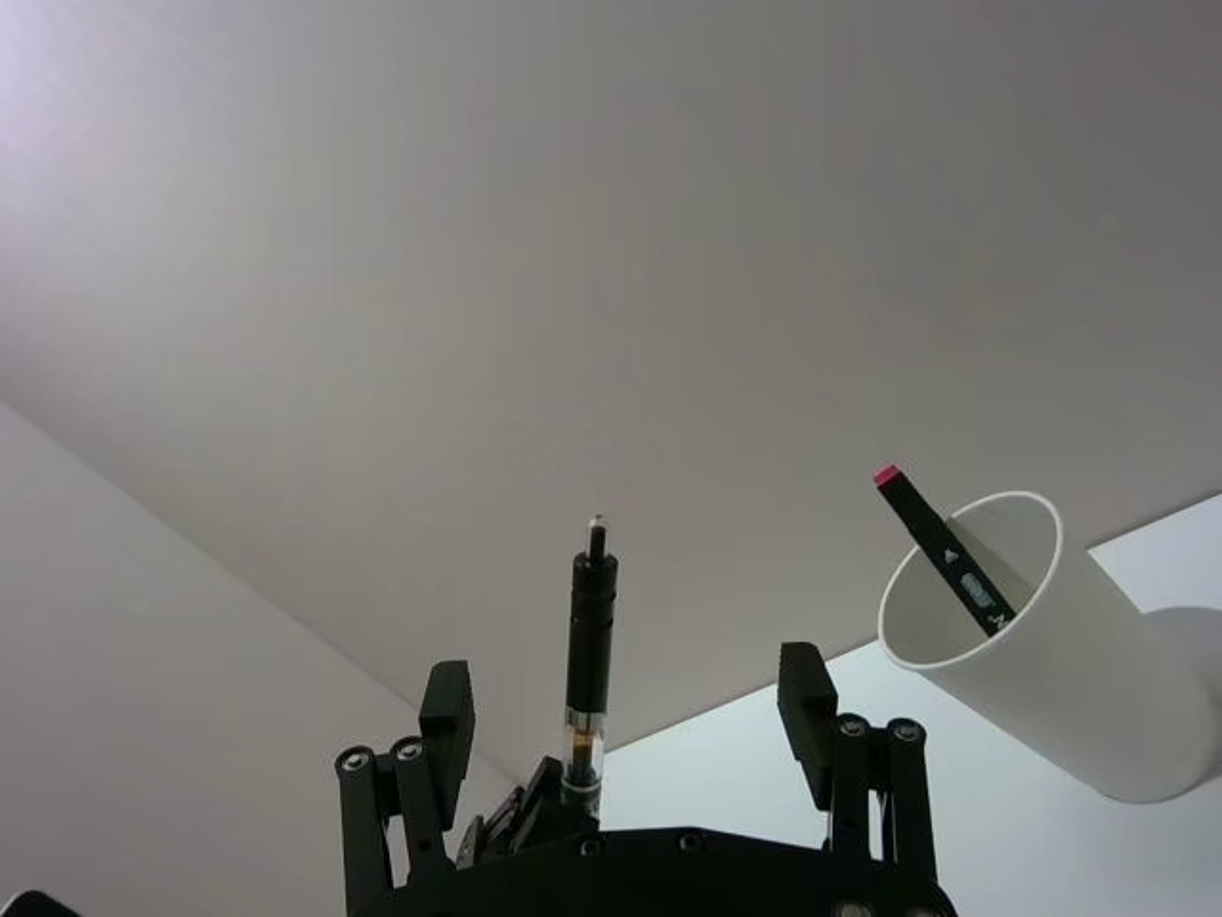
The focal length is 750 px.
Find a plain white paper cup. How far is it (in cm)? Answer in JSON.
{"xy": [1079, 679], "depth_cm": 27.2}
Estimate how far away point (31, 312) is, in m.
0.656
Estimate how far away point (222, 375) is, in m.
0.613
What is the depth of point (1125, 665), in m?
0.275
